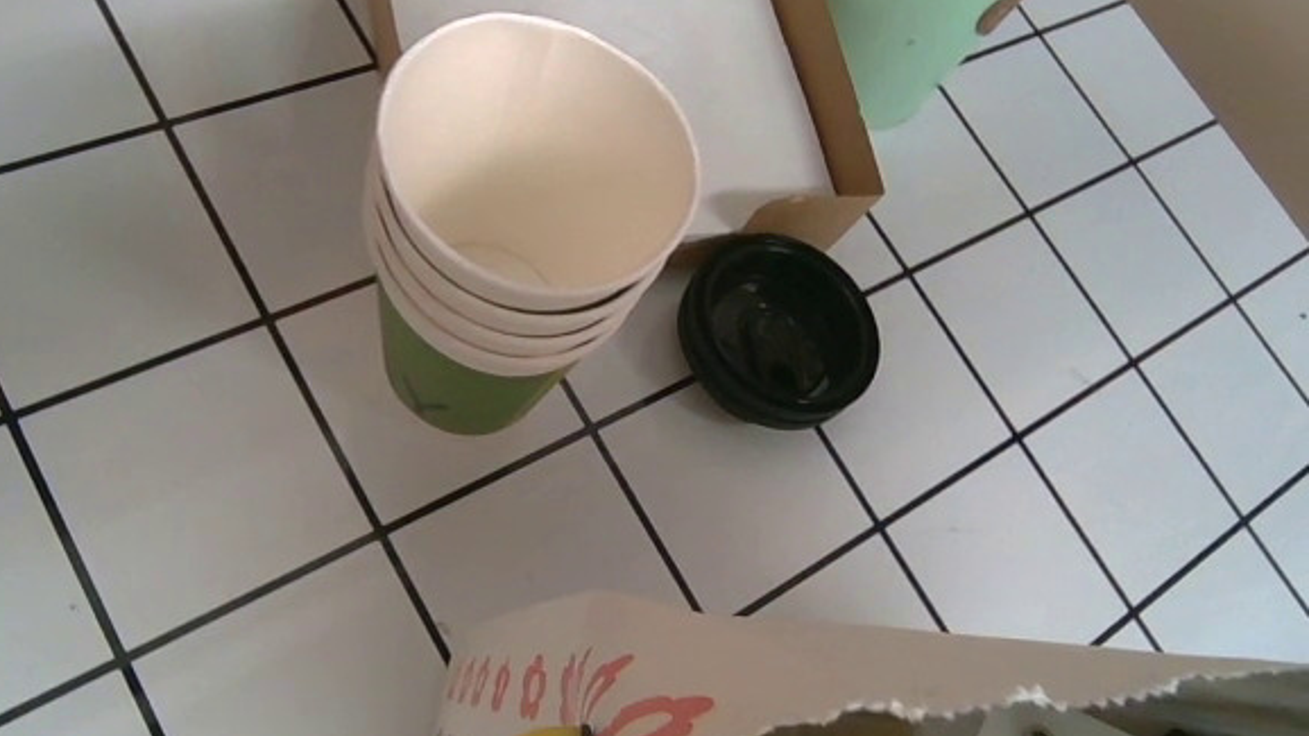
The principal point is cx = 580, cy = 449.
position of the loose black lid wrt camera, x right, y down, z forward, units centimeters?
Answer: 9.0, -5.6, 40.9
